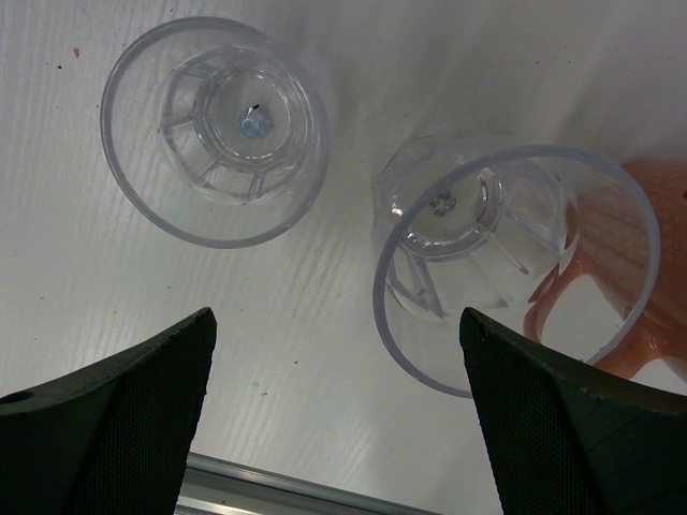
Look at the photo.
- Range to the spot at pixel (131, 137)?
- 18.2 centimeters or so.
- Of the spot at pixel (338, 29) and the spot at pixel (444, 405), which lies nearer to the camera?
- It looks like the spot at pixel (338, 29) is nearer.
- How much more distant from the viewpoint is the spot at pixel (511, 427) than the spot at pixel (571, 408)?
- The gap is 2.7 centimeters.
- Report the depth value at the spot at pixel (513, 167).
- Its depth is about 19.5 centimeters.
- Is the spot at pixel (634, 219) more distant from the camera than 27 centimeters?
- no
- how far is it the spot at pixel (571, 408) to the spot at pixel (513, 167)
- ~14.3 centimeters
